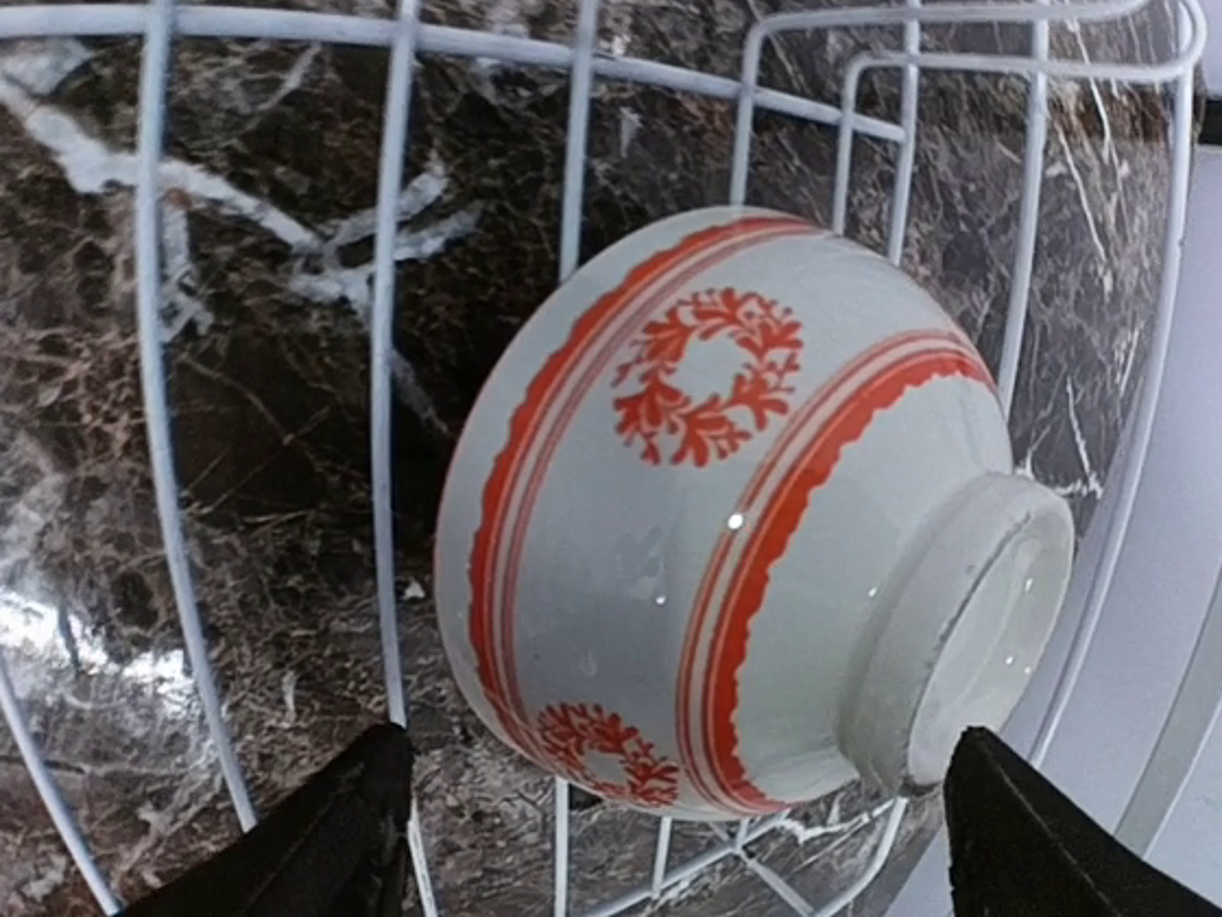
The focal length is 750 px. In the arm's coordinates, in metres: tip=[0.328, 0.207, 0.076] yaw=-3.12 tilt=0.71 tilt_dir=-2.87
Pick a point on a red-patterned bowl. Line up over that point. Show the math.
Red-patterned bowl: at (749, 557)
Where the gripper would land: (680, 774)
Error right in the image ~ 0.008 m
Error up in the image ~ 0.034 m
Image right, in the arm's axes = (cos(yaw), sin(yaw)) = (cos(-3.12), sin(-3.12)) = (-1.000, -0.022)
Image up, in the arm's axes = (-sin(yaw), cos(yaw)) = (0.022, -1.000)
Move = error right * image right + error up * image up = 0.008 * (-1.000, -0.022) + 0.034 * (0.022, -1.000) = (-0.007, -0.034) m
New position = tip + move = (0.328, 0.207) + (-0.007, -0.034) = (0.321, 0.173) m
Length of the move = sqrt((-0.007)**2 + (-0.034)**2) = 0.035 m
Lined up to begin with (within 0.02 m)? 0.035 >= 0.02, so no
